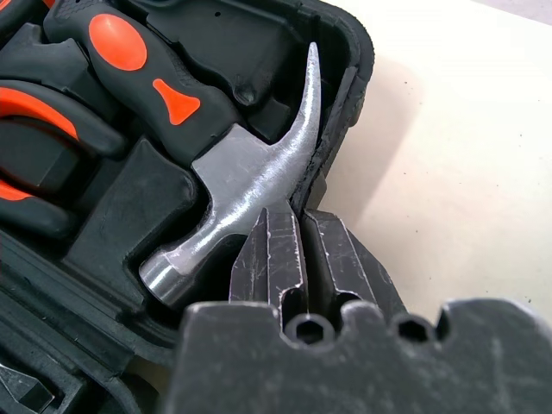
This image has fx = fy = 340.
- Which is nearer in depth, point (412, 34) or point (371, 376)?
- point (371, 376)
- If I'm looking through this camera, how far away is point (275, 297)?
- about 62 millimetres
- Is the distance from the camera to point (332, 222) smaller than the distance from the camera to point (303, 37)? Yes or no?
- yes
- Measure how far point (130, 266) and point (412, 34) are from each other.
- about 160 millimetres
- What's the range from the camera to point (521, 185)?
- about 131 millimetres
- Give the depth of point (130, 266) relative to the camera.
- about 116 millimetres
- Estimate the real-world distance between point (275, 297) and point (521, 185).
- about 119 millimetres
